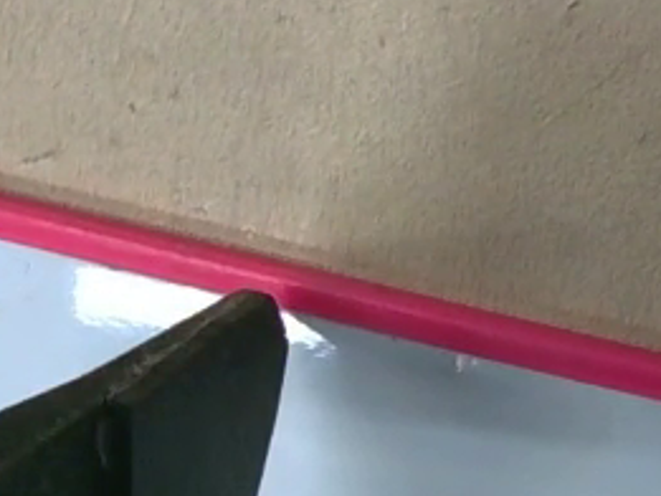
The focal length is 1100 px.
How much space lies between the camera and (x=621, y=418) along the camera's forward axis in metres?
0.16

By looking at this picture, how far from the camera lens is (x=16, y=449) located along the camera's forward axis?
98 millimetres

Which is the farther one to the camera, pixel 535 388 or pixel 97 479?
pixel 535 388

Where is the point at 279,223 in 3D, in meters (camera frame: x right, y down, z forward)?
(-0.006, -0.004, 0.166)

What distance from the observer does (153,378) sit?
4.55 inches

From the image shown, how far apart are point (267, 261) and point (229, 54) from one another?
0.03 metres

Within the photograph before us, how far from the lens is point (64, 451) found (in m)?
0.10

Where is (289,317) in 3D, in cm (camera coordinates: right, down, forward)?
(-0.5, 1.0, 17.0)

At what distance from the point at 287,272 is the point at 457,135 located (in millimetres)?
33

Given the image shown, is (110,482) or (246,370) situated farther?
(246,370)

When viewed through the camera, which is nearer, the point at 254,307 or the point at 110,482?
the point at 110,482

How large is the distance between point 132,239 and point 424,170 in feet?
0.15

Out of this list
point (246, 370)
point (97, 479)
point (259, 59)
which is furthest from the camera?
point (259, 59)

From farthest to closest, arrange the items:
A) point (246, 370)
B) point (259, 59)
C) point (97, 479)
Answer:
point (259, 59), point (246, 370), point (97, 479)

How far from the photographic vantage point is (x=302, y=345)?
0.559 ft

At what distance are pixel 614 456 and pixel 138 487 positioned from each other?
0.08 metres

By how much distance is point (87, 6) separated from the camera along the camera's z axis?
0.545 ft

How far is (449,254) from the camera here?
15.9 centimetres

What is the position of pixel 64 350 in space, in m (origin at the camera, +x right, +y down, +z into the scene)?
(-0.039, 0.015, 0.184)

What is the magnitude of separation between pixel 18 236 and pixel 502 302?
0.238 feet

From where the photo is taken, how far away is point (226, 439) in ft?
0.44

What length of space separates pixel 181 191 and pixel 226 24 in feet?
0.09

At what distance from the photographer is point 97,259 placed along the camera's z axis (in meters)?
0.17
